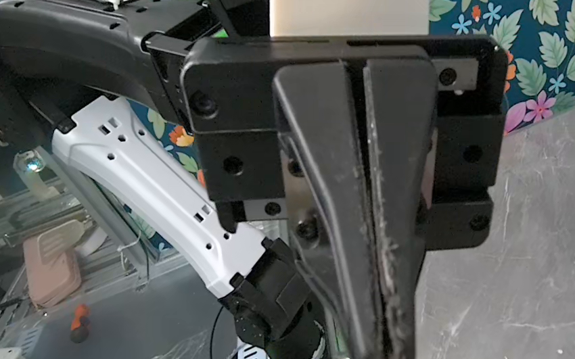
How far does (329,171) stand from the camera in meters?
0.105

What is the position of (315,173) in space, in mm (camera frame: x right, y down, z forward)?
(7, -1, 105)

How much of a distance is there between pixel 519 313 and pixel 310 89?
44.0 cm

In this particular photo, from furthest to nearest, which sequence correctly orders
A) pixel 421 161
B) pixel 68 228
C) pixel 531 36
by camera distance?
1. pixel 68 228
2. pixel 531 36
3. pixel 421 161

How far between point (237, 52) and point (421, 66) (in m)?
0.052

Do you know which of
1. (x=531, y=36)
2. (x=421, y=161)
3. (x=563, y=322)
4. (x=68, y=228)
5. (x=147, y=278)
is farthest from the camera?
(x=68, y=228)

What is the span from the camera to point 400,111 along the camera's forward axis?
11.2 centimetres

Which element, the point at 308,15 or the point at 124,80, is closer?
the point at 308,15

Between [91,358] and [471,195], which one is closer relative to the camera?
[471,195]

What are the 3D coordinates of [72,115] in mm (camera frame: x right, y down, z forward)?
(-171, -48, 436)

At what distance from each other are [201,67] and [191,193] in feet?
1.082

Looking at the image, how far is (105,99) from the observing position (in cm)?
45.3

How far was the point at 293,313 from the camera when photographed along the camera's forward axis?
0.471 m

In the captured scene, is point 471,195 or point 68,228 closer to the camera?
point 471,195

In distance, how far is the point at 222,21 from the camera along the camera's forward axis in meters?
0.239

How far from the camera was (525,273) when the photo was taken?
483 mm

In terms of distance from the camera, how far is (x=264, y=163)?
0.152 meters

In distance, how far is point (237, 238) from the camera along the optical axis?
1.491 ft

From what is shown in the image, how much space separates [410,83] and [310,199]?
1.73 inches

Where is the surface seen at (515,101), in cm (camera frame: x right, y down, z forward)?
(40.6, -13.3, 75.3)

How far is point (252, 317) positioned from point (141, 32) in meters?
0.267

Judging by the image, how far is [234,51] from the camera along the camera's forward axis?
0.140m

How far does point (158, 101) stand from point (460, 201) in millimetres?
194
